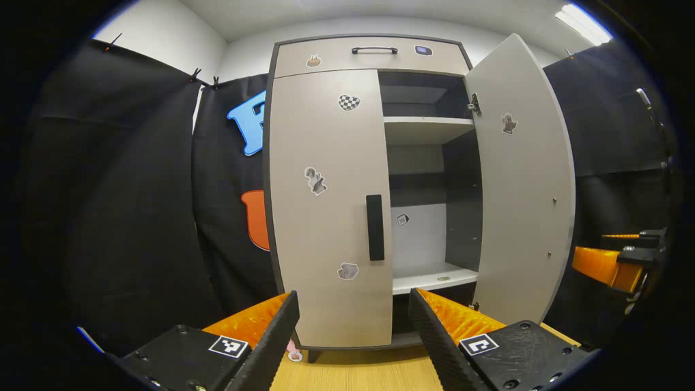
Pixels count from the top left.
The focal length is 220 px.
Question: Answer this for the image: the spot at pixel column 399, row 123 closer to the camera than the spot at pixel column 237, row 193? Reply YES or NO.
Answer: YES

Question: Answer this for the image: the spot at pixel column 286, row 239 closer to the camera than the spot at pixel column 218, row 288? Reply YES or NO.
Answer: YES

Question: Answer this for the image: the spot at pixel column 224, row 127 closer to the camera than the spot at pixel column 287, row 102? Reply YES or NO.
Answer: NO

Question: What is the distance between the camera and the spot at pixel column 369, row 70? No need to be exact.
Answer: Roughly 43 centimeters

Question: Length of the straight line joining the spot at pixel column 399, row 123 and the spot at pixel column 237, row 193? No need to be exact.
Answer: Roughly 76 centimeters

